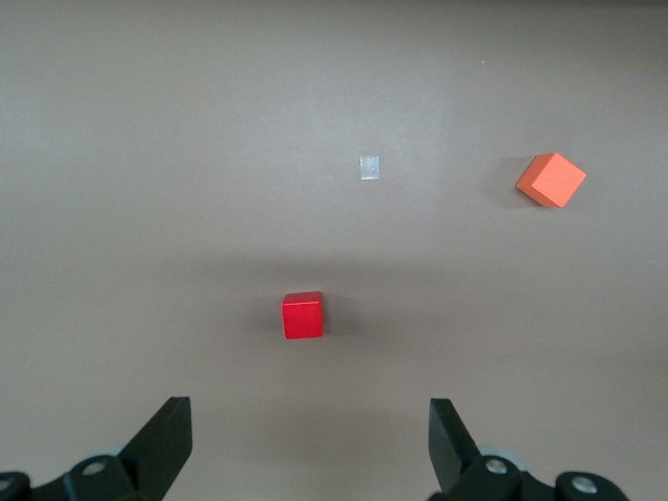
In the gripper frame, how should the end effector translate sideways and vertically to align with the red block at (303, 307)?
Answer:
0.034 m left, 0.036 m down.
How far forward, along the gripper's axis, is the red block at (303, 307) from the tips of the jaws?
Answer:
About 0.352 m.
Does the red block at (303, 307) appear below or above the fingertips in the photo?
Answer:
Above.
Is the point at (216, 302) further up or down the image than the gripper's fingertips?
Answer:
Up.
